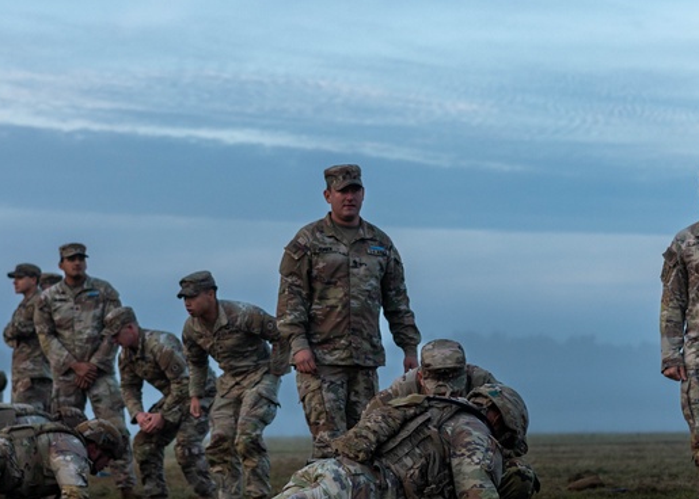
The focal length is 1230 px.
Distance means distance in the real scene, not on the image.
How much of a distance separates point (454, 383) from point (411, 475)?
1.37 meters

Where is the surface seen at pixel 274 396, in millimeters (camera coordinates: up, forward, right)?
(-1371, 11421, -695)

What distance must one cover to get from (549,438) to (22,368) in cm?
1772

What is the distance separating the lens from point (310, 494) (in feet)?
20.5

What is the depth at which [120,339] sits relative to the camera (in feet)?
43.8

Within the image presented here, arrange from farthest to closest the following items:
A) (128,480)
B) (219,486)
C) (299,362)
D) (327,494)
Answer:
(128,480)
(219,486)
(299,362)
(327,494)

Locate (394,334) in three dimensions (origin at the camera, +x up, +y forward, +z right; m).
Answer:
(-0.69, 9.97, 0.36)

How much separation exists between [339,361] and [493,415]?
113 inches

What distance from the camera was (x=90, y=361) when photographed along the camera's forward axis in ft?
44.4

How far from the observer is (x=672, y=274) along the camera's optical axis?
9.76 metres

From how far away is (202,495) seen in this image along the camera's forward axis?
13.3 m

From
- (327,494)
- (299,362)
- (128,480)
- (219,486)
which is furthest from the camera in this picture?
(128,480)

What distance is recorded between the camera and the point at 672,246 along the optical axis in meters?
9.87

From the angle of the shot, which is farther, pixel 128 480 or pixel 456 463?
pixel 128 480

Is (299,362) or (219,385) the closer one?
(299,362)

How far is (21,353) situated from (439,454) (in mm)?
10813

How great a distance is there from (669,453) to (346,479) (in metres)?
14.9

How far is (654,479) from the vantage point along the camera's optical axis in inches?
548

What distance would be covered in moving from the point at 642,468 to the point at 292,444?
69.7ft

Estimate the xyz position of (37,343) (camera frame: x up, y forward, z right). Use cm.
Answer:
(-124, 1599, -409)

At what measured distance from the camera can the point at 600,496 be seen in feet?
38.3

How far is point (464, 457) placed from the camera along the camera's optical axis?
6.37 meters
